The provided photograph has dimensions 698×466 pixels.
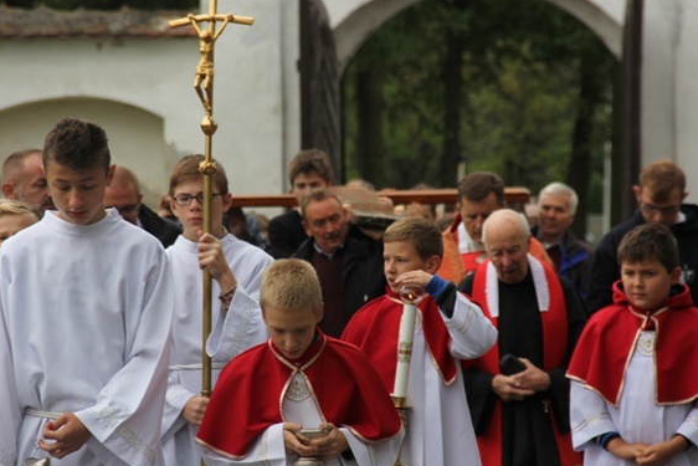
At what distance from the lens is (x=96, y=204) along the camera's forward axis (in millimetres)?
9931

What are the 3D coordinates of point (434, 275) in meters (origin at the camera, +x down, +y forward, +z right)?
(0.19, 12.71, 0.38)

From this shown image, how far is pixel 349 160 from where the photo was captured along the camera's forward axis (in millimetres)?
73144

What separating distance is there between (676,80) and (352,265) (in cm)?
1282

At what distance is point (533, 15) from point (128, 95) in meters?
14.5

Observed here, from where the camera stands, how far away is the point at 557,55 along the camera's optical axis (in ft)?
148

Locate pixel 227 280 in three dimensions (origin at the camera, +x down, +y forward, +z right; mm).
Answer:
(196, 11909, -504)

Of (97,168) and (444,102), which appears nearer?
(97,168)

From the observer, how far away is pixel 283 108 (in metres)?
28.7

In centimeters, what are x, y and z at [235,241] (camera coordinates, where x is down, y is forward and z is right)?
(4, 1295, -51)

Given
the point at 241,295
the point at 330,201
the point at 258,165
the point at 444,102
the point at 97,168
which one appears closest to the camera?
the point at 97,168

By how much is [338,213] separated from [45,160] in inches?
242

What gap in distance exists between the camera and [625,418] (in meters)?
12.5

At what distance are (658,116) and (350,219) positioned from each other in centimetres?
1256

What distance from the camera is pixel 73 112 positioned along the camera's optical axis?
29456 millimetres

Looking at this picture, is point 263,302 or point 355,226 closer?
point 263,302

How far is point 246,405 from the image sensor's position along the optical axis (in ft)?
35.1

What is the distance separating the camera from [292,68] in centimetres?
2876

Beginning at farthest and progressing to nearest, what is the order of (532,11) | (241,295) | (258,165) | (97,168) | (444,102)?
1. (444,102)
2. (532,11)
3. (258,165)
4. (241,295)
5. (97,168)

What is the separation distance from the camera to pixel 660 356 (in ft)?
40.7

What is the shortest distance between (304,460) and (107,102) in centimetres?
1889

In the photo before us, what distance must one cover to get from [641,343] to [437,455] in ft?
3.66

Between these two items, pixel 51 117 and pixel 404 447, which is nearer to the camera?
pixel 404 447
